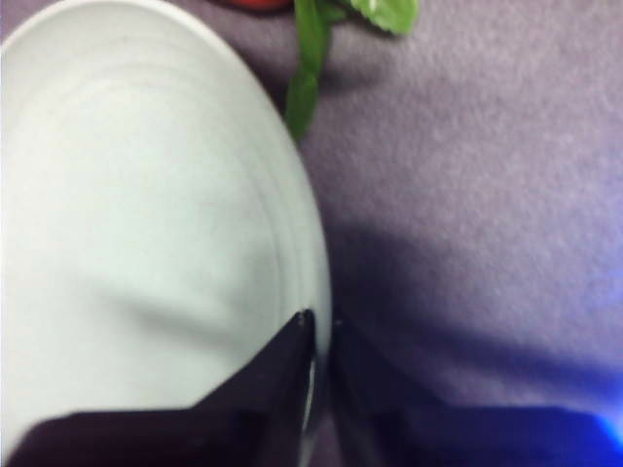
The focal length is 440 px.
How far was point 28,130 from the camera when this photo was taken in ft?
0.591

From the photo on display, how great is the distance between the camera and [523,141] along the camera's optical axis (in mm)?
126

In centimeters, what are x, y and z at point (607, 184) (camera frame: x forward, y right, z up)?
(11.8, 7.7, 1.3)

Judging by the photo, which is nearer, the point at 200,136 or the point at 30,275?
the point at 200,136

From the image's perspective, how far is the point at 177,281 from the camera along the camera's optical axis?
169mm

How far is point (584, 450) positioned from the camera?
5.2cm

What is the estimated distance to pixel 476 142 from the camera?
131 mm

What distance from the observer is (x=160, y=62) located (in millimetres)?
156

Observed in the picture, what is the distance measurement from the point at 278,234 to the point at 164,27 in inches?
3.14

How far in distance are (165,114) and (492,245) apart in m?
0.120

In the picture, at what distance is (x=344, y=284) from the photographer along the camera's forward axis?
0.147 m

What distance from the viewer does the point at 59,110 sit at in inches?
6.86

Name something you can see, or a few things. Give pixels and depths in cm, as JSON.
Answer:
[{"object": "plate", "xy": [137, 224], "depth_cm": 17.4}]

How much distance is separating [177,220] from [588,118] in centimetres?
13.7

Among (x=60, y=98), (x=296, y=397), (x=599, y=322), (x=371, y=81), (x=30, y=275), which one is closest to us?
(x=296, y=397)

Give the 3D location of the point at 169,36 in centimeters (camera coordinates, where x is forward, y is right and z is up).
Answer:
(15.1, -5.0, 6.7)

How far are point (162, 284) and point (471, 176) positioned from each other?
11.9cm

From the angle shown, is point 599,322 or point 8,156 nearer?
point 599,322
